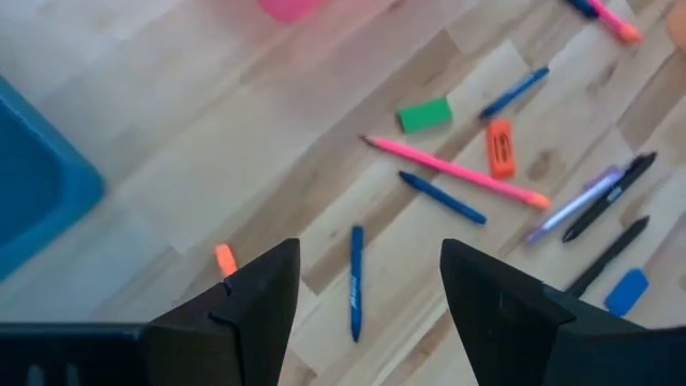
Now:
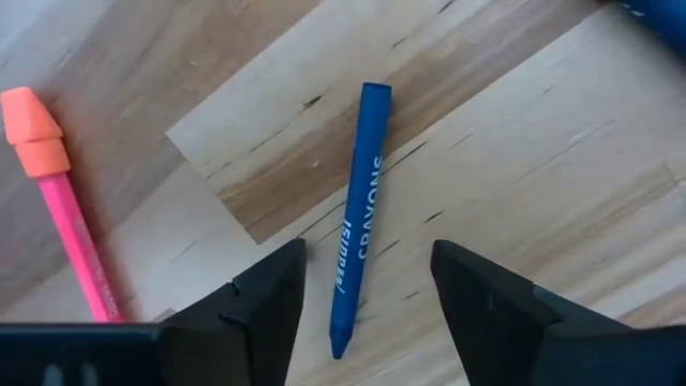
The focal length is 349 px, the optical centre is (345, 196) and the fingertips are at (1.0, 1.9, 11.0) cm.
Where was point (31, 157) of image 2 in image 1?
[226, 271]
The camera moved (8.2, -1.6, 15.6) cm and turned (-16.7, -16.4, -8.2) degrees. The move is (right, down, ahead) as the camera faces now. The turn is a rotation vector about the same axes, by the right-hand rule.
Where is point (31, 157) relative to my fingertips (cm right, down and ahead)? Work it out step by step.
In image 1: (226, 271)
Lens distortion: small
Without the rotation = (226, 271) rotated by (16.7, 16.4, 8.2) degrees = (330, 157)
Parallax in x = 330 - 31 = 299 px
Pixels from centre = 330 - 345 = -15 px
Depth = (focal length * move right - pixels from centre * move ahead) / parallax = (349 * 8.2 - (-15) * 15.6) / 299 = (2861.8 - (-234)) / 299 = 3095.8 / 299 = 10.4 cm
Right of the camera = (x - centre x) * depth / focal length = (31 - 345) * 10.4 / 349 = -9.4 cm
Down from the camera = (y - centre y) * depth / focal length = (157 - 196) * 10.4 / 349 = -1.2 cm
Offset = (right, down, depth) - fingertips = (-9.4, -1.2, 10.4) - (1.0, 1.9, 11.0) = (-10.4, -3.1, -0.6) cm
Between the fingers? no
